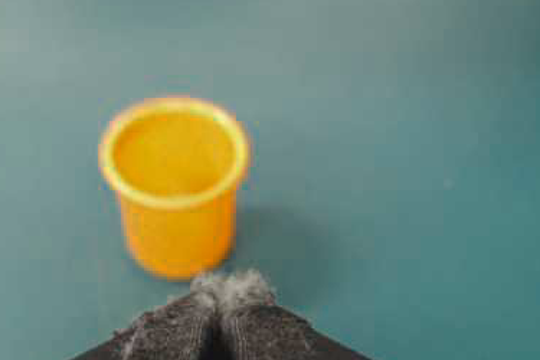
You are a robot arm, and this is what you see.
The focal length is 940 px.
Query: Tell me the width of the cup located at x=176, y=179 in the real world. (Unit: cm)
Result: 5.5 cm.
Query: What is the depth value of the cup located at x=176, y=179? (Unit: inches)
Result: 16.9 in.
